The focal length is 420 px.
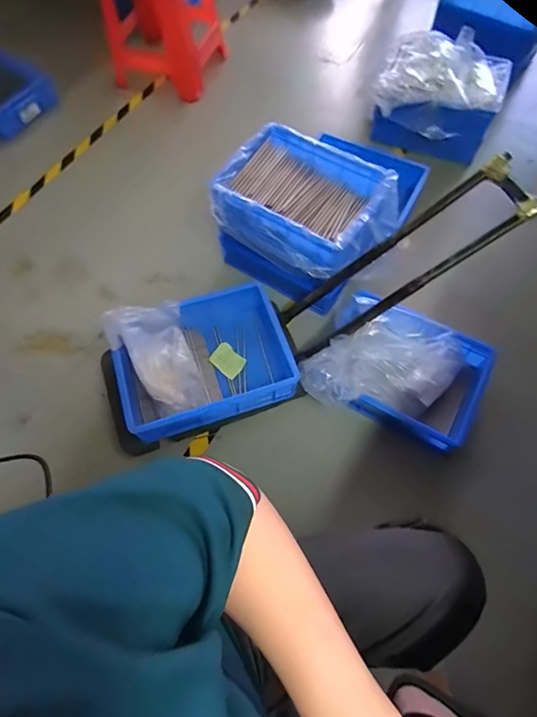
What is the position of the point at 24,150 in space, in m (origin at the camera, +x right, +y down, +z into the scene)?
(-0.885, -0.753, 1.528)

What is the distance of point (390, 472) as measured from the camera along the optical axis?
1024 millimetres

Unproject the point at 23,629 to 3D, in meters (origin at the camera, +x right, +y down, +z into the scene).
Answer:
(-0.074, 0.082, 0.127)

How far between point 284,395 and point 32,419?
69.0 centimetres

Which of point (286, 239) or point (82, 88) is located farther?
point (82, 88)

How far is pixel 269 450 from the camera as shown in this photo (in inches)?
44.78

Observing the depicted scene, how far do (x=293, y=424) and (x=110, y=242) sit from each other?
36.15 inches

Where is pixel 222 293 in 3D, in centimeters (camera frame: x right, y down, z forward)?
(-12.0, -16.9, 110.2)

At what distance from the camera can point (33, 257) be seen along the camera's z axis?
1.355 meters

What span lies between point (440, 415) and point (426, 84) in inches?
40.08

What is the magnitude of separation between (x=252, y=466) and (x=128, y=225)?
38.31 inches

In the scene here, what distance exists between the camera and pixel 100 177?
156.5cm

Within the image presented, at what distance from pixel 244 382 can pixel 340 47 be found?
2.035 meters

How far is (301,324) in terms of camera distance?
1285 mm

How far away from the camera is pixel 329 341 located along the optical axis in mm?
1045

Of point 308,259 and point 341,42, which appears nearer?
point 308,259

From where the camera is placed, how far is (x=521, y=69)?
1.614 meters

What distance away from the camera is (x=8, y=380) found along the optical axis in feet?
3.865

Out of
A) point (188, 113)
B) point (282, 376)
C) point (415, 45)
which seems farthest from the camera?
point (188, 113)

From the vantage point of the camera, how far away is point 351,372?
1.037m

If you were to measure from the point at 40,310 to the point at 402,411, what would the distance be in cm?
115.6

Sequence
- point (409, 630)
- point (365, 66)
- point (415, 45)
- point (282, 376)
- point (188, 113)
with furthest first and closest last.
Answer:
point (365, 66) → point (188, 113) → point (415, 45) → point (282, 376) → point (409, 630)

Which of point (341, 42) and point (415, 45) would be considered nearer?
point (415, 45)
